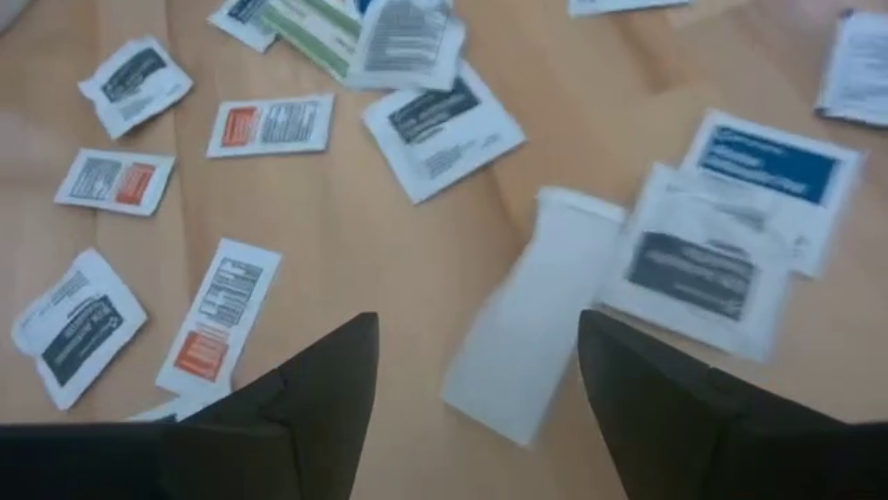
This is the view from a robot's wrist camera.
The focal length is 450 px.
(1) Measure how far the plain white rectangular packet seen at 532,318 is from the gripper's fingertips. Tell me briefly.
Solution: My estimate: 4.9 cm.
